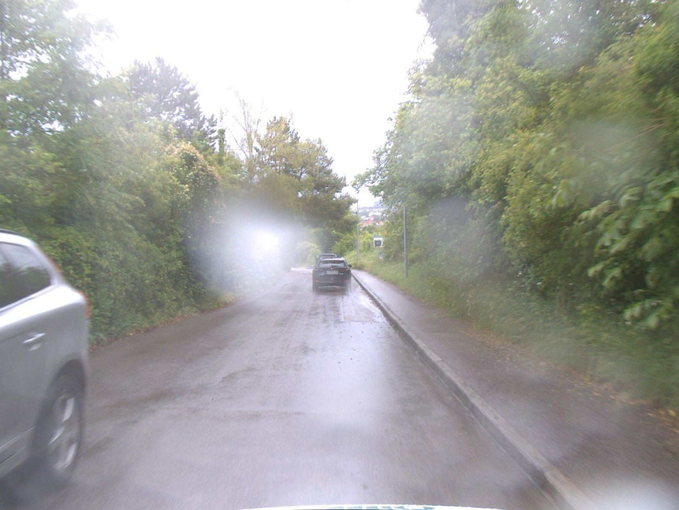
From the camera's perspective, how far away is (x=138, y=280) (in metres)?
13.6

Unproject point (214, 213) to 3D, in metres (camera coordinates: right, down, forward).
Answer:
(-3.36, -1.04, 18.38)

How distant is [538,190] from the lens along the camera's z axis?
8.79 metres

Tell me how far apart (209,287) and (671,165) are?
14.0 metres

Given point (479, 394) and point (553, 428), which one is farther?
point (479, 394)

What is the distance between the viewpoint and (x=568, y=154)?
7.37m

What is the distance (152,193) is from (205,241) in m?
5.05

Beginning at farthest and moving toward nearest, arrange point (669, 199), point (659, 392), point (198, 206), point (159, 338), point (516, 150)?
point (198, 206) → point (159, 338) → point (516, 150) → point (659, 392) → point (669, 199)

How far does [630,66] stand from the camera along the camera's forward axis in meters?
7.24

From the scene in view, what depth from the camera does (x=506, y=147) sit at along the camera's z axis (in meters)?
10.6

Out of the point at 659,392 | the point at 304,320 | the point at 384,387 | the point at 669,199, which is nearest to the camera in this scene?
the point at 669,199

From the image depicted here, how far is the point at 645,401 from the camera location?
6.42 meters

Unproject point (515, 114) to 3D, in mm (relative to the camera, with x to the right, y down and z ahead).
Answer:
(3328, -2518, 12882)

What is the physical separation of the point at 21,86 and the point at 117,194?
12.7 feet

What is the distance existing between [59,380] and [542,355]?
22.4ft

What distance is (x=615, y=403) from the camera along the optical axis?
656 cm

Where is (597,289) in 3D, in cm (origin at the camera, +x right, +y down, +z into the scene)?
(325, 41, 859)

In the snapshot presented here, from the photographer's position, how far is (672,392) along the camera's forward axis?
19.3ft

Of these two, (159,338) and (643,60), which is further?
(159,338)

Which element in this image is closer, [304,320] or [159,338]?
[159,338]

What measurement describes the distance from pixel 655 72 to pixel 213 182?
12.9 meters

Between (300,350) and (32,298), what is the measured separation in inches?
289

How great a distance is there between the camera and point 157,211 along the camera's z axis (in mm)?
15411
